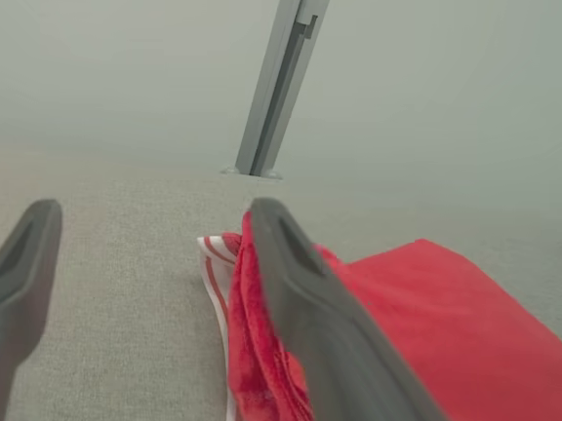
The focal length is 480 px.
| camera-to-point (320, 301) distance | 0.081 m. |
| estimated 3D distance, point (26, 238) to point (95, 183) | 0.334 m. |
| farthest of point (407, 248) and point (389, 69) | Point (389, 69). |
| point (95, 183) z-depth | 0.393 m. |
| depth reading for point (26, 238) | 0.080 m. |
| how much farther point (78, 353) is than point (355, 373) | 0.165 m. |
